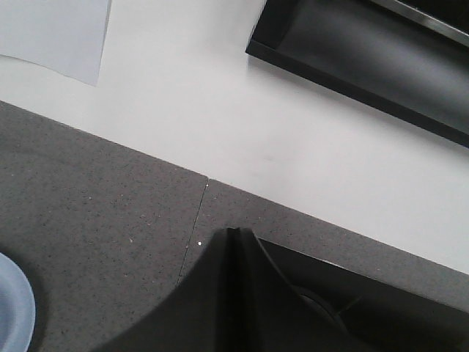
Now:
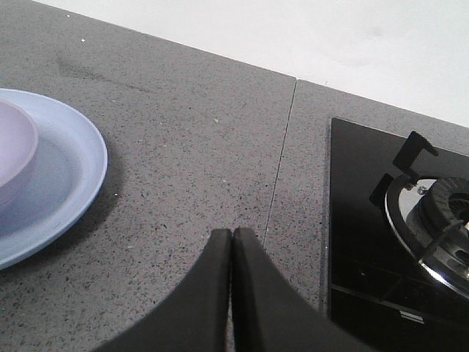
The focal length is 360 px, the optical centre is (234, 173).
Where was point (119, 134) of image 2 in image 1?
[47, 266]
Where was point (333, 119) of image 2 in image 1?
[228, 228]
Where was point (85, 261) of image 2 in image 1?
out of view
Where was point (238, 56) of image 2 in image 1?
[160, 156]
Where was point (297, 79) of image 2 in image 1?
[209, 179]
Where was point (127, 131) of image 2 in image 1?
[53, 262]
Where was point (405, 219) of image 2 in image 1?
hidden
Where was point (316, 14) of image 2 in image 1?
[223, 140]
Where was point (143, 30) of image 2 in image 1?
[77, 126]
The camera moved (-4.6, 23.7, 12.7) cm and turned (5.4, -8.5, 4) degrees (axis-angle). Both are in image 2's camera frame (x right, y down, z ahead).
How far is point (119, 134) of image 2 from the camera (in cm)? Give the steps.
Same point in image 1: (47, 266)
Lens distortion: small
Without the rotation = (47, 266) rotated by (-5.4, 8.5, -4) degrees = (114, 307)
Disparity in y = 307 - 134 = 173 px
Pixels from centre = 307 - 173 = 134 px
Depth = (focal length * move down - pixels from centre * move ahead) / disparity = (360 * 23.7 - 134 * 12.7) / 173 = (8532 - 1701.8) / 173 = 6830.2 / 173 = 39.5 cm
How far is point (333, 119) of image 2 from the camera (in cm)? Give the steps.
Same point in image 1: (228, 228)
Lens distortion: small
Without the rotation = (228, 228) rotated by (-5.4, 8.5, -4) degrees = (287, 262)
Disparity in y = 262 - 119 = 143 px
Pixels from centre = 262 - 173 = 89 px
Depth = (focal length * move down - pixels from centre * move ahead) / disparity = (360 * 23.7 - 89 * 12.7) / 143 = (8532 - 1130.3) / 143 = 7401.7 / 143 = 51.8 cm
